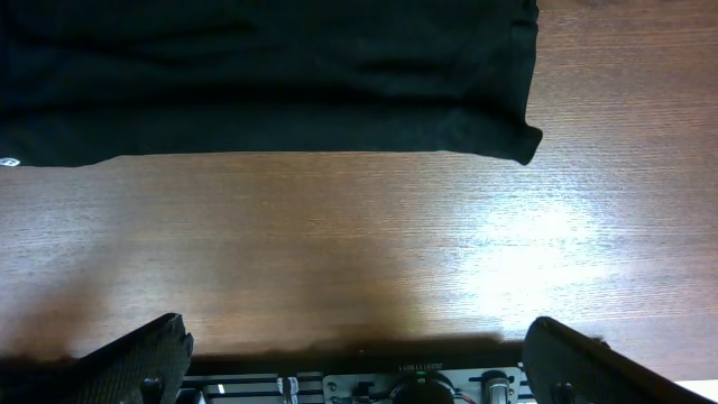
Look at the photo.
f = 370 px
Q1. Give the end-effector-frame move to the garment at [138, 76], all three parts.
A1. left by 166 mm, up by 43 mm, forward by 214 mm

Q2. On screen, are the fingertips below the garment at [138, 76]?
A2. yes

